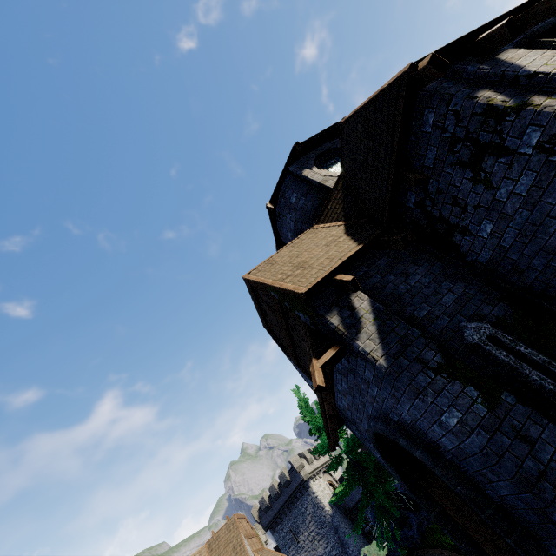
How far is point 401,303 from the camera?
5520 millimetres

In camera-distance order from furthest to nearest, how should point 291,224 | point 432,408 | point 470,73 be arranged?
point 291,224
point 470,73
point 432,408

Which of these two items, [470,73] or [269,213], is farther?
[269,213]

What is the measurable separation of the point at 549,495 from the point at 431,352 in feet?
6.56

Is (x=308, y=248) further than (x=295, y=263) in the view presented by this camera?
Yes

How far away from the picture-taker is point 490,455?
11.9 ft

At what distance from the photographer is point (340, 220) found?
333 inches

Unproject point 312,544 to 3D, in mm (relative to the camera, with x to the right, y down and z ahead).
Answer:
(4556, 35349, 36906)

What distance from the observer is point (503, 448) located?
3.65 metres

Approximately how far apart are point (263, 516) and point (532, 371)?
50.0m

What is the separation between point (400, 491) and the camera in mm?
15188

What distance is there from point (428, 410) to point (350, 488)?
14832 mm

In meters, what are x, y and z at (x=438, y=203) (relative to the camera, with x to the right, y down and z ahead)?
(3.16, -1.46, 5.47)

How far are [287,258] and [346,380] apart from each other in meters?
3.65

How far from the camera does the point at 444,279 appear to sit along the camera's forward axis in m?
5.71

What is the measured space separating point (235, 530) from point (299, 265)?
2663cm

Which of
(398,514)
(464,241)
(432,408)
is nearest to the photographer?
(432,408)

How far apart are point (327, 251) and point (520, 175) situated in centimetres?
378

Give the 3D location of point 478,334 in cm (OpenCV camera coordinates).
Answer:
(344, 96, 477)

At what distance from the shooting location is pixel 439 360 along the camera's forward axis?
450cm

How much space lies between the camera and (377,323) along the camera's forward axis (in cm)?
511

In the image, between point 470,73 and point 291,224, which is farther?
point 291,224

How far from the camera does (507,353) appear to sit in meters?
4.51
